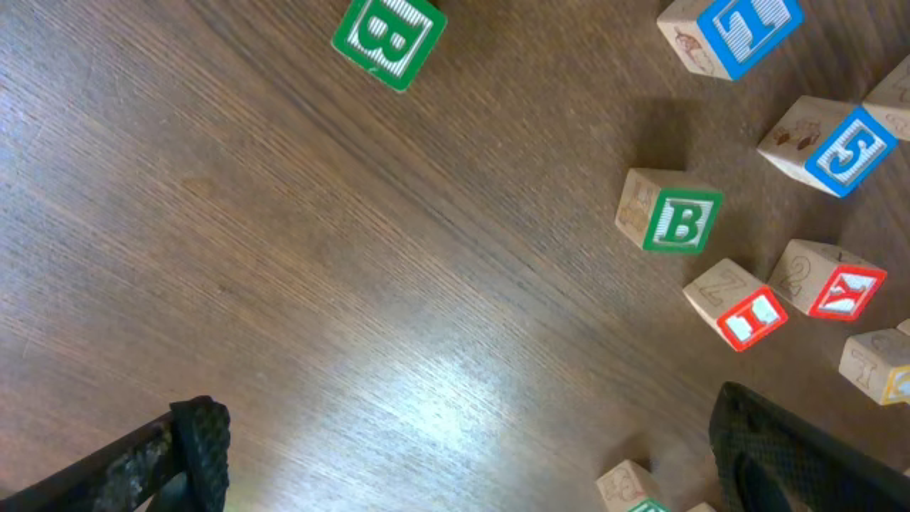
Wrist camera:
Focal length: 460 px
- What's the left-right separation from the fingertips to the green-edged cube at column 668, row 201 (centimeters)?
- 9.2 centimeters right
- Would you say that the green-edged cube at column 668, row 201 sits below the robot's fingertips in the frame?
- no
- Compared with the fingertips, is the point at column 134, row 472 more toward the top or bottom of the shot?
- bottom
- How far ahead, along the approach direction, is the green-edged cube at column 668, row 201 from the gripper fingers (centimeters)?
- 11.6 centimeters
